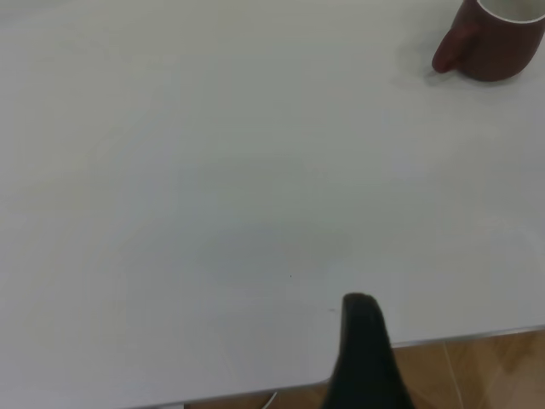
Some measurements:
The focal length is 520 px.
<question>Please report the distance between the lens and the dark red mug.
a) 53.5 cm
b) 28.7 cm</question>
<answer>a) 53.5 cm</answer>
